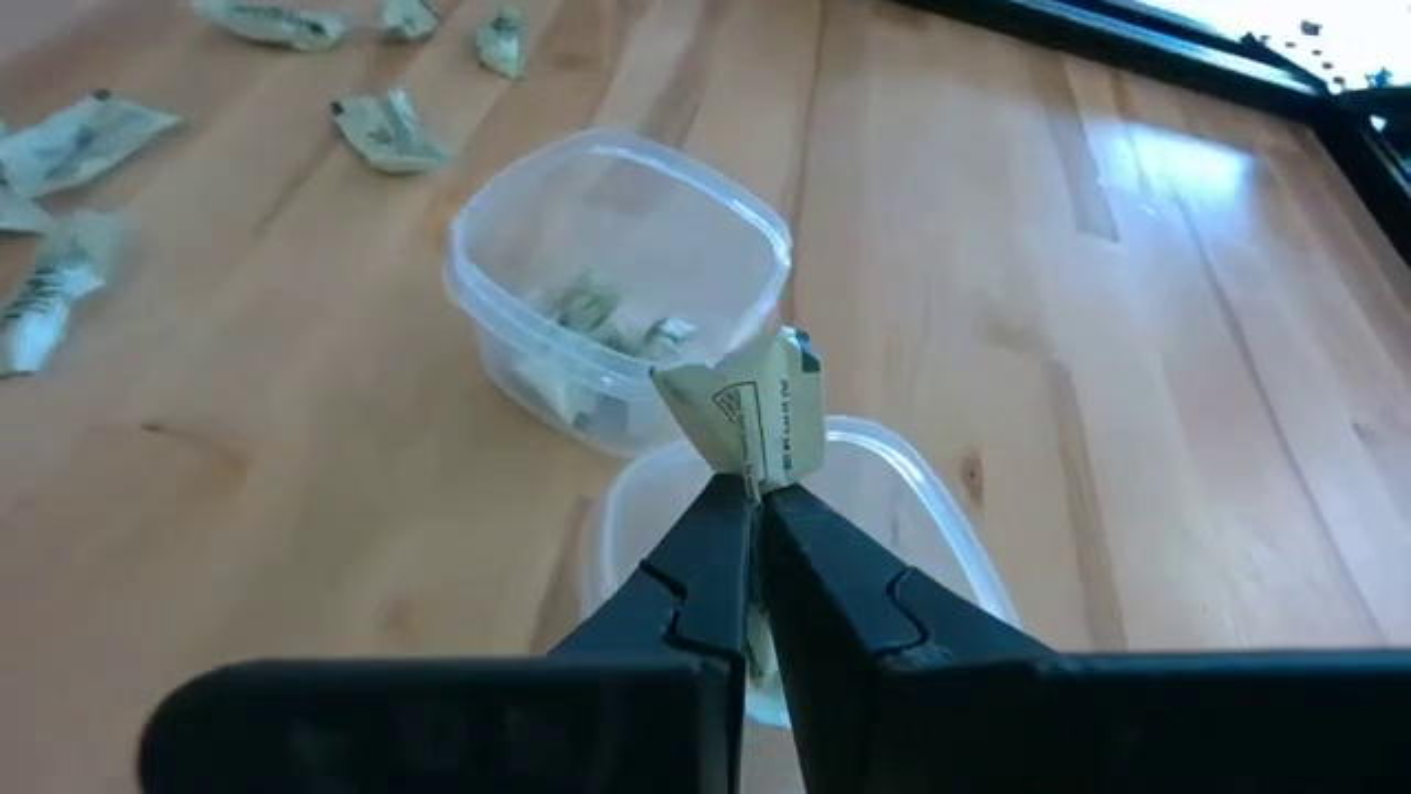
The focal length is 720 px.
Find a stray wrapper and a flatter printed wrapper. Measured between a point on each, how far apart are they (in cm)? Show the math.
Stray wrapper: pixel (380, 122), depth ≈ 29.0 cm
Flatter printed wrapper: pixel (746, 400), depth ≈ 10.2 cm
Offset across the image ≈ 17.6 cm
Depth offset = 29.0 − 10.2 = 18.8 cm
Straight-line distance = √(offset across the image² + depth offset²) = √(17.6² + 18.8²) = 25.8 cm
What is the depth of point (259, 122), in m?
0.279
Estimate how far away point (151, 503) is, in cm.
18.5
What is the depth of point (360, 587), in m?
0.184
